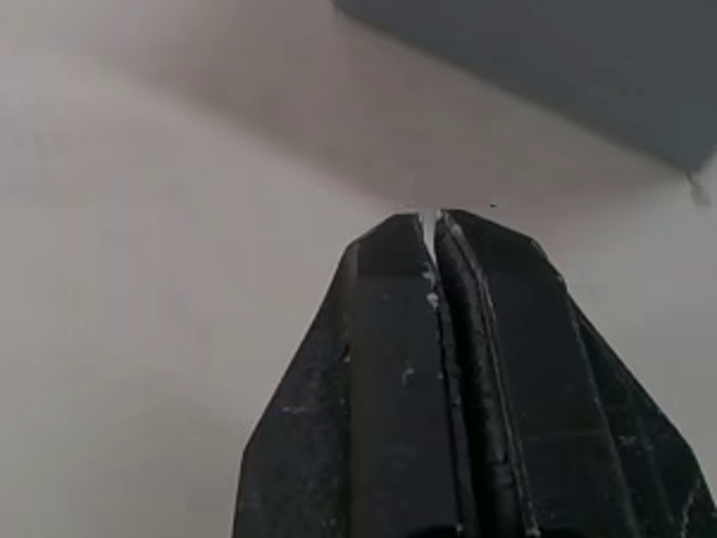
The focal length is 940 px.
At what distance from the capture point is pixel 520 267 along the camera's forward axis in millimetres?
78

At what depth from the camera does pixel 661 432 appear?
0.067 meters

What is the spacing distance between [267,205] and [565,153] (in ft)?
0.157

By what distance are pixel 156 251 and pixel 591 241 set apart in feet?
0.216

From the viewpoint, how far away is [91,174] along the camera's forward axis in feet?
0.472

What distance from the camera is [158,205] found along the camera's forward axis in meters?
0.143

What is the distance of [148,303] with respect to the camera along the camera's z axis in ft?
0.448

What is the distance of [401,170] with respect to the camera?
0.483 ft

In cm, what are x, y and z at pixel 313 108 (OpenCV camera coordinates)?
(-0.7, -2.6, 15.0)

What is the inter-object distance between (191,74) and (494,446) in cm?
10.3

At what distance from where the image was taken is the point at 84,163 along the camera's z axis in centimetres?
14.5

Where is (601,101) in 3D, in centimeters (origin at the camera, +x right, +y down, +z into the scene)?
(3.8, -2.6, 14.5)

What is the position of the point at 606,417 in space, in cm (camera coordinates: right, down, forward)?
(1.7, 1.0, 6.6)

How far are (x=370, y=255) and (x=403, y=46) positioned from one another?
0.273ft

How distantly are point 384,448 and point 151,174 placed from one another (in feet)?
0.300

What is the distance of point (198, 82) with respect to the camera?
0.150 m

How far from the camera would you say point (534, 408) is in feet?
0.215

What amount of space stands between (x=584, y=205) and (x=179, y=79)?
0.222 feet
